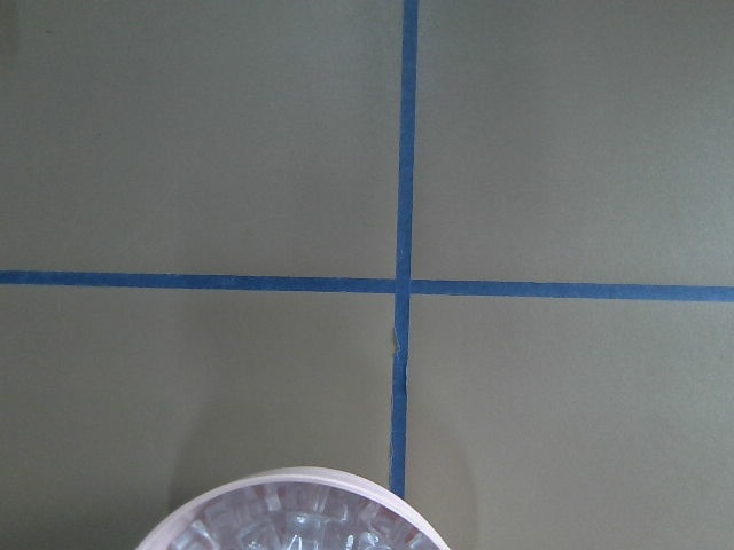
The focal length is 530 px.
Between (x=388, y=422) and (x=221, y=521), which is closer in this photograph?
(x=221, y=521)

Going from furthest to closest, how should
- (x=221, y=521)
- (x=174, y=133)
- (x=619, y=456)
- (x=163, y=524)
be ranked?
(x=174, y=133) > (x=619, y=456) > (x=221, y=521) > (x=163, y=524)

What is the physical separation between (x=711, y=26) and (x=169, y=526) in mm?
454

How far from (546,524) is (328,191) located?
265mm

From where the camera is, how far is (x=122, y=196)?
376 millimetres

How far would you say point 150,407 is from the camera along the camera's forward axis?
0.368 meters

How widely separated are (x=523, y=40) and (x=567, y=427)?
0.264 meters

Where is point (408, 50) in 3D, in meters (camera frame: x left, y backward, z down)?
(-0.028, -0.368, -0.155)

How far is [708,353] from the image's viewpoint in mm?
347

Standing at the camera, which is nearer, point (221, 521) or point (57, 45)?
point (221, 521)

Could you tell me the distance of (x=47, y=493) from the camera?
1.210 ft

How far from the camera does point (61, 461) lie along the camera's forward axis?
36.9 centimetres

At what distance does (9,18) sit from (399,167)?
12.19 inches

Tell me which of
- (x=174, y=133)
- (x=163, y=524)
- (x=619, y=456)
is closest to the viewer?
(x=163, y=524)

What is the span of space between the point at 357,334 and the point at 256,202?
0.116 m

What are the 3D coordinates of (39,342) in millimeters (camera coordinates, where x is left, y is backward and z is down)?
(233, -375, 49)

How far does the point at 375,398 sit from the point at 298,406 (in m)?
0.053

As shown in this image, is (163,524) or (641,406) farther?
(641,406)

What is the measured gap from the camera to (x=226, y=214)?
371 mm

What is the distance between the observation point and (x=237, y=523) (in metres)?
0.302

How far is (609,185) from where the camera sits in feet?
1.168

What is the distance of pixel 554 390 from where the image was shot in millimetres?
352

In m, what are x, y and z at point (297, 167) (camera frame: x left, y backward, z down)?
(0.049, -0.369, -0.074)
